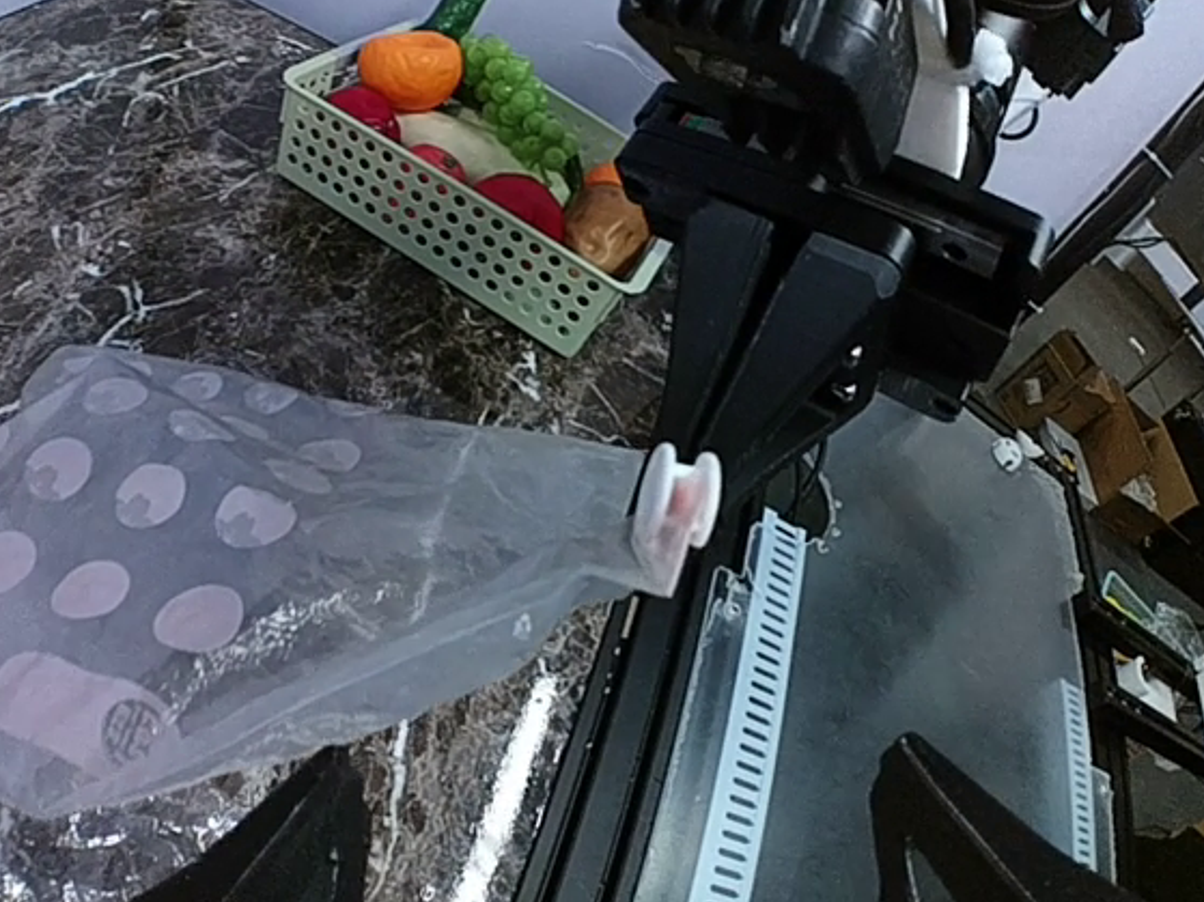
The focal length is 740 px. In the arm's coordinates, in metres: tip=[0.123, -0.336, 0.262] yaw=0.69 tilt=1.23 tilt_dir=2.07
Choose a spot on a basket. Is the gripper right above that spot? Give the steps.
Basket: at (431, 218)
Where the gripper would land: (342, 885)
Gap right in the picture: about -0.033 m, after correcting for the viewing angle (in raw pixels, the point is right of the landing spot)
Gap up in the picture: about 0.393 m
Picture right, in the arm's axes = (cos(yaw), sin(yaw)) = (cos(0.69), sin(0.69)) = (0.771, 0.637)
Picture up, in the arm's axes = (-sin(yaw), cos(yaw)) = (-0.637, 0.771)
Move = gap right * picture right + gap up * picture up = -0.033 * (0.771, 0.637) + 0.393 * (-0.637, 0.771) = (-0.276, 0.282) m
Goal = tip + move = (0.123, -0.336) + (-0.276, 0.282) = (-0.153, -0.054) m
Distance to move = sqrt((-0.276)^2 + 0.282^2) = 0.395 m
Lined up (within 0.02 m)? 0.395 >= 0.02, so no
